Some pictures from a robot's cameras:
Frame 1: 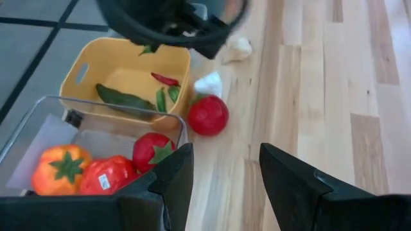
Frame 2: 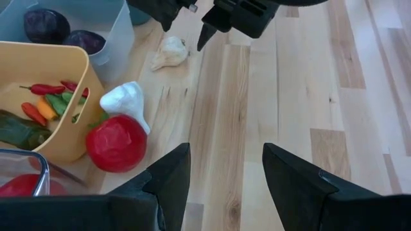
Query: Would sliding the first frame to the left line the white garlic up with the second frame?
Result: Yes.
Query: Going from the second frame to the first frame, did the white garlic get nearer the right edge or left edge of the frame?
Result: Right edge.
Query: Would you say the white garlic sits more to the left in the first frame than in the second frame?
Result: No.
